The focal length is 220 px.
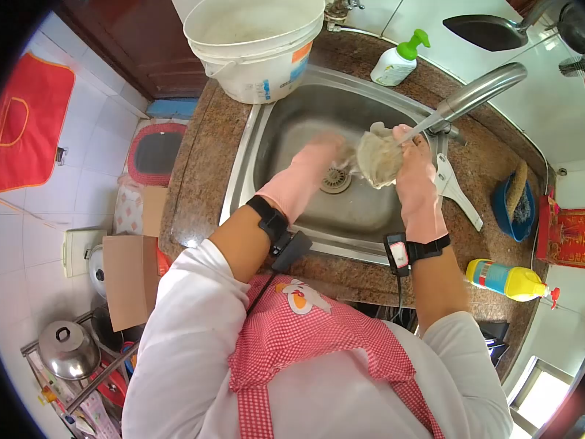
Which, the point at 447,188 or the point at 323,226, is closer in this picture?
the point at 447,188

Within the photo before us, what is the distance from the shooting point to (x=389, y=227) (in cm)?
54.1

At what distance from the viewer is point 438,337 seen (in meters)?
0.223

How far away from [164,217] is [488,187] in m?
0.800

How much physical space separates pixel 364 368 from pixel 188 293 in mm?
181

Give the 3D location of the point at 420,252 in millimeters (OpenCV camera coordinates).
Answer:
(190, 48, 292)

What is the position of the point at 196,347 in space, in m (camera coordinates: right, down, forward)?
(-0.082, 0.103, 0.150)

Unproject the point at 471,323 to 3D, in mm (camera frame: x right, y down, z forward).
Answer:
(241, 142, 207)

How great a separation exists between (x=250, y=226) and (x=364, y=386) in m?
0.223

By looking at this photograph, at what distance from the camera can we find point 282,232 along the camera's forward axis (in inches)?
12.14

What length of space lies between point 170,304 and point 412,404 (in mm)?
252

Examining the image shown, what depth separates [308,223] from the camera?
2.031ft

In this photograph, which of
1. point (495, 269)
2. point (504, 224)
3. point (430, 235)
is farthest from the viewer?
point (504, 224)

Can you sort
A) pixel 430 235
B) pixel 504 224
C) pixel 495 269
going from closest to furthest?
1. pixel 430 235
2. pixel 495 269
3. pixel 504 224

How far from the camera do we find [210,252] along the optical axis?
0.246 metres

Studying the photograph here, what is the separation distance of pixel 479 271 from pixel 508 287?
98 mm

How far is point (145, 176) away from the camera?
48.97 inches

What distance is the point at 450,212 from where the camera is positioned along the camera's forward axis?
42.7cm

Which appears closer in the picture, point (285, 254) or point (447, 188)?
point (285, 254)

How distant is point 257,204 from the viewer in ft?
1.007

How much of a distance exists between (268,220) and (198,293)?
5.25 inches

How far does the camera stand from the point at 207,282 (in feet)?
0.684
